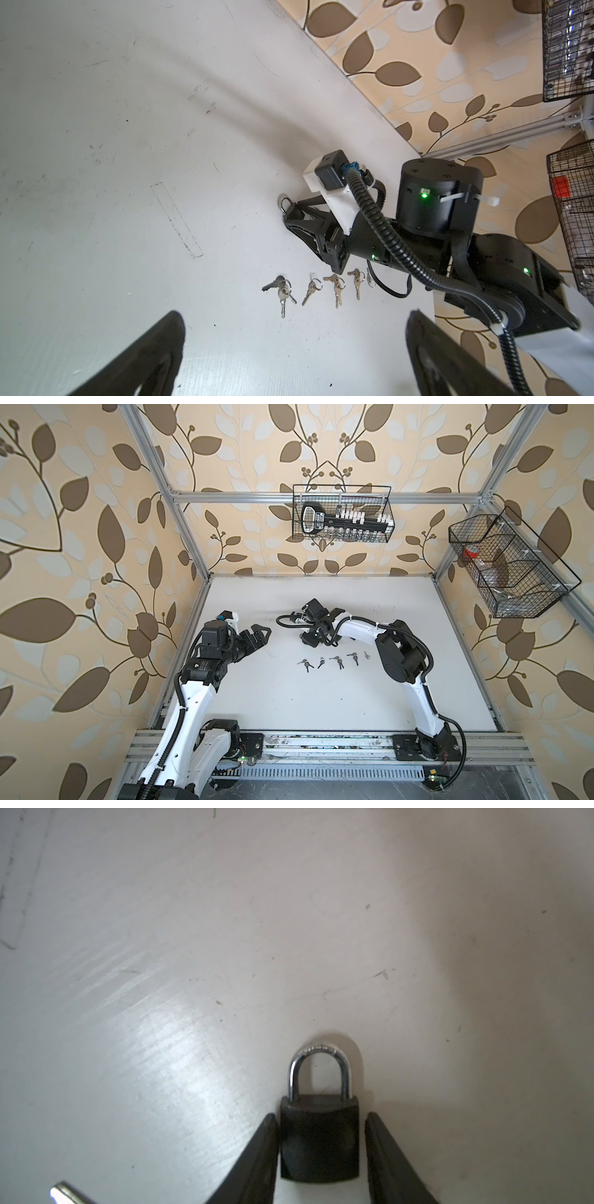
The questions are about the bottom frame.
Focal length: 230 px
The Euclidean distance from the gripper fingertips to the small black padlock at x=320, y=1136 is 0.005m.
